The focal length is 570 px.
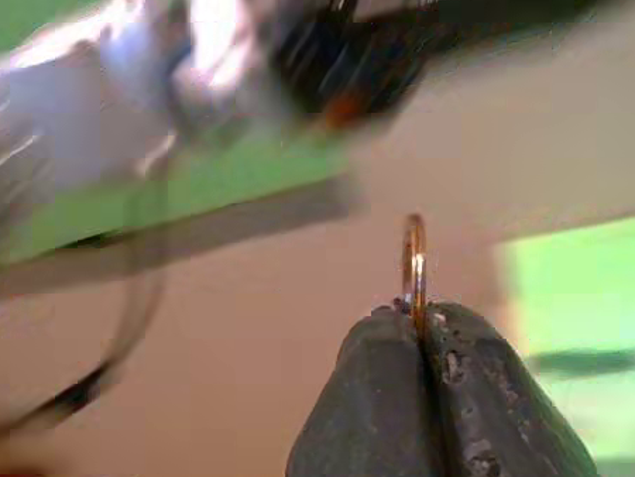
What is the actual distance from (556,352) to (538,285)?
0.071m

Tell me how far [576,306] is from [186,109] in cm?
34.6

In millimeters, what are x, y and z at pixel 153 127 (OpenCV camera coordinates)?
(-57, -38, 205)

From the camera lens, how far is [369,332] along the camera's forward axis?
0.262 feet

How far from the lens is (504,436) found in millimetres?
59

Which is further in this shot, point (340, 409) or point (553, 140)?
point (553, 140)

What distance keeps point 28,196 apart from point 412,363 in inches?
7.63

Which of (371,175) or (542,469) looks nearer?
(542,469)

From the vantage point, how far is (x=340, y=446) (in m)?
0.061

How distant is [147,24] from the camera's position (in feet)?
0.619

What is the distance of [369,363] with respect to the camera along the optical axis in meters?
0.072

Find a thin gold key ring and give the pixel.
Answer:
[414, 273]

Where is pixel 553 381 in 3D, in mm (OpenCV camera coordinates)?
(163, 99, 375)

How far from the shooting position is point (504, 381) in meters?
0.066

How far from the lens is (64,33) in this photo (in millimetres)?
204

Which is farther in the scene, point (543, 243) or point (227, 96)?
point (543, 243)

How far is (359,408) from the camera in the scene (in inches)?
2.54

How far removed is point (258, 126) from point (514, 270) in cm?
34.7
